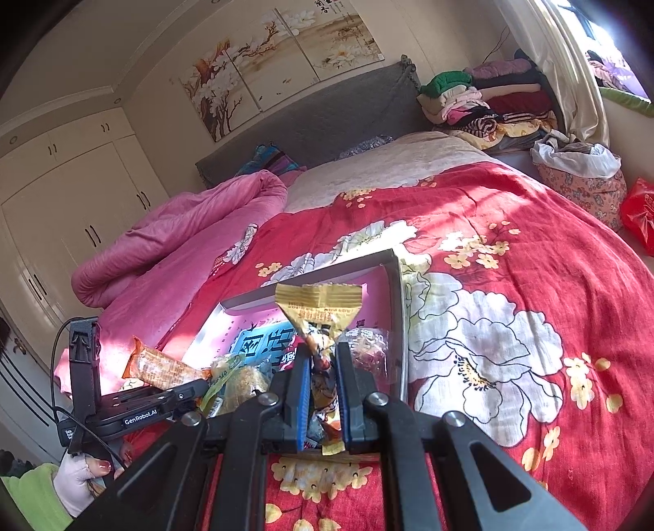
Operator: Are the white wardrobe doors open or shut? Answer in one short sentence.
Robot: The white wardrobe doors are shut.
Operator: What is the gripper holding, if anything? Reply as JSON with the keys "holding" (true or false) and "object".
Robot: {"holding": true, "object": "shiny gold snack packet"}
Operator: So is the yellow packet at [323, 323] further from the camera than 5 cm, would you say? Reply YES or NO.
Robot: YES
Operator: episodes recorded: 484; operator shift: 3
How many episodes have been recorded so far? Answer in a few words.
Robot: 484 episodes
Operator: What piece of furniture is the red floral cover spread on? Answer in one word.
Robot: Bed
